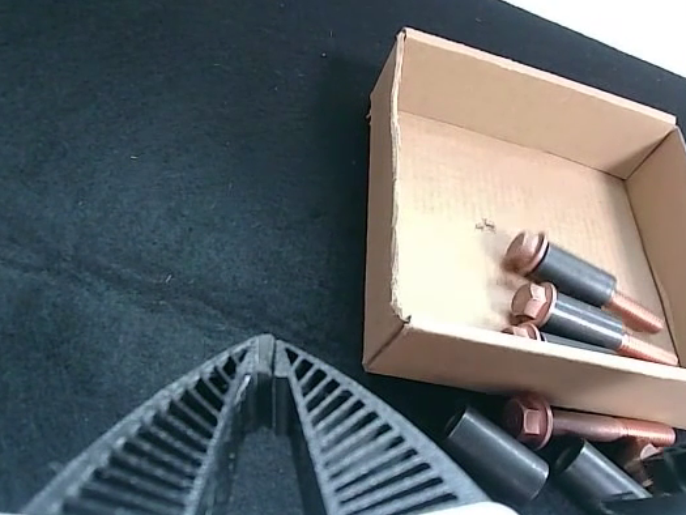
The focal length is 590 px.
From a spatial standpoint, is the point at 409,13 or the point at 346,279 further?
the point at 409,13

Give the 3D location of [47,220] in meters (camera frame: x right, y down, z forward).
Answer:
(-0.151, -0.019, 0.300)

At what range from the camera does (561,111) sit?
427 millimetres

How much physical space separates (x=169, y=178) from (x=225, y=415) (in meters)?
0.245

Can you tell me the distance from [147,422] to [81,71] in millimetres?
321

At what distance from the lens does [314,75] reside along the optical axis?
428 millimetres

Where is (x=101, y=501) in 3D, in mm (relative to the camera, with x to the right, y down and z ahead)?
(-35, 36, 85)

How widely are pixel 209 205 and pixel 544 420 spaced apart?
20.7 cm

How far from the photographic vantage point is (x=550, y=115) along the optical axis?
43.1 cm

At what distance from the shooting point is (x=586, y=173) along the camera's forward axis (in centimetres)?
46.3

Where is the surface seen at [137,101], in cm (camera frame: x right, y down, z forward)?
(-12.4, -9.4, 35.6)

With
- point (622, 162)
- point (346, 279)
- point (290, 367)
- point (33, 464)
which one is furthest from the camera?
point (622, 162)

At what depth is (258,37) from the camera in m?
0.436

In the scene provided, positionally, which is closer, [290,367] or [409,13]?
[290,367]

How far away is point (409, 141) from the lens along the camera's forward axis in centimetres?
42.6

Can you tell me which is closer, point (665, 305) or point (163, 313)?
point (163, 313)

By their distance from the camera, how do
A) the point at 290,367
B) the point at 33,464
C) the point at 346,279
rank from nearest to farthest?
the point at 290,367 < the point at 33,464 < the point at 346,279

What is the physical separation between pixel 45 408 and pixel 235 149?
181mm

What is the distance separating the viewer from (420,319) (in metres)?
0.257

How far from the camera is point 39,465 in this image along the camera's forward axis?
0.232m

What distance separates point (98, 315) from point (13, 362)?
0.040 m

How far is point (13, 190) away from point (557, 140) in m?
0.366

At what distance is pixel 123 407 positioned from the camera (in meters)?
0.253
